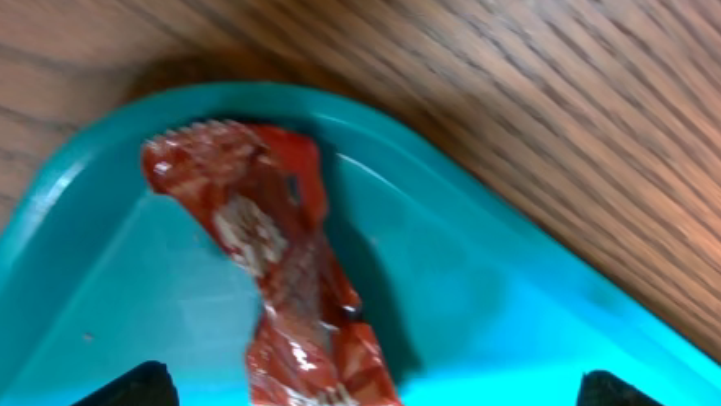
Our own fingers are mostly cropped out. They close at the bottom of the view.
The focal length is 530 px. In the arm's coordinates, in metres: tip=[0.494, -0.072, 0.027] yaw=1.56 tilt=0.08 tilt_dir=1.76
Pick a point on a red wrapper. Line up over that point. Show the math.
Red wrapper: pixel (224, 167)
Where the gripper would land: (366, 331)
Offset right in the picture ≈ -0.022 m
Offset up in the picture ≈ 0.041 m
Picture right, in the arm's axes = (cos(yaw), sin(yaw)) = (cos(1.56), sin(1.56)) = (0.011, 1.000)
Picture up, in the arm's axes = (-sin(yaw), cos(yaw)) = (-1.000, 0.011)
Move = offset right * picture right + offset up * picture up = -0.022 * (0.011, 1.000) + 0.041 * (-1.000, 0.011) = (-0.041, -0.022) m
New position = tip + move = (0.494, -0.072) + (-0.041, -0.022) = (0.453, -0.094) m
Length of the move = sqrt((-0.041)^2 + (-0.022)^2) = 0.047 m
Lined up to begin with (within 0.02 m)? 0.047 >= 0.02, so no
